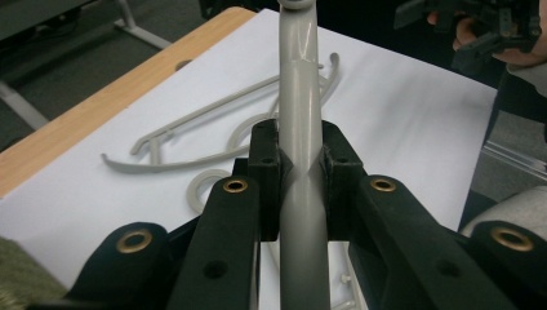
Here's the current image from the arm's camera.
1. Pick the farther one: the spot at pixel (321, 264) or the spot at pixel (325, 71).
the spot at pixel (325, 71)
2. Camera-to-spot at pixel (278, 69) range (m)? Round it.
around 0.52 metres
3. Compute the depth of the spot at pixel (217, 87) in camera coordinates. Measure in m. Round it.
around 0.49 metres
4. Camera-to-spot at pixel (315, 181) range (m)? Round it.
around 0.09 metres
